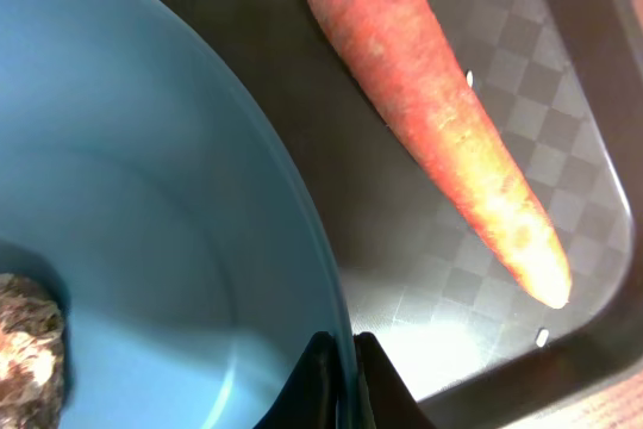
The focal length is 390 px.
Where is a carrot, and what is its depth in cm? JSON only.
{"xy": [385, 35], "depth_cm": 10.5}
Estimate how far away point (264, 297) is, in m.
0.115
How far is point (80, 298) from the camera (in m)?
0.123
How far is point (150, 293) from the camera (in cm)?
12.3
